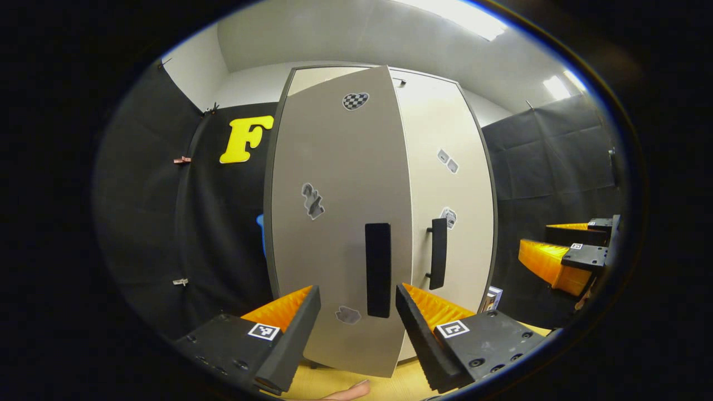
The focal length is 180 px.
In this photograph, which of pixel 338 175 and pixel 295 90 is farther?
pixel 295 90

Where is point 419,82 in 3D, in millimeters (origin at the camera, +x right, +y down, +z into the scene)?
(187, -406, 384)

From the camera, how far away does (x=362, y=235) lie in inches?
8.85

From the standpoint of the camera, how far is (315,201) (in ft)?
0.864

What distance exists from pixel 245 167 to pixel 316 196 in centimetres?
73.8

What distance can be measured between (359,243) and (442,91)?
50.9 cm

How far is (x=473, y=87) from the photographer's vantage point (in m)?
1.198

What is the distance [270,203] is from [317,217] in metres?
0.127

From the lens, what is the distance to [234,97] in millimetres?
840

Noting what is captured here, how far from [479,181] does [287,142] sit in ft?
1.367

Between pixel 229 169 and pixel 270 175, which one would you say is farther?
pixel 229 169

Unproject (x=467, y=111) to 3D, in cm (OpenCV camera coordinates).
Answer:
(31.0, -28.9, 35.8)

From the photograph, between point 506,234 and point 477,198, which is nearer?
point 477,198

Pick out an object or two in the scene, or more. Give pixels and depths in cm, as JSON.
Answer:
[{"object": "pale cabinet doors", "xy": [340, 223], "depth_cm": 24.1}]

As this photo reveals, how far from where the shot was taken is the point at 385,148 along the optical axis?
8.49 inches

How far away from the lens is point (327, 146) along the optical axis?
0.854 ft

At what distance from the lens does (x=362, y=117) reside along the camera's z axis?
0.234 m

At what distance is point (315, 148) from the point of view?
0.893 feet
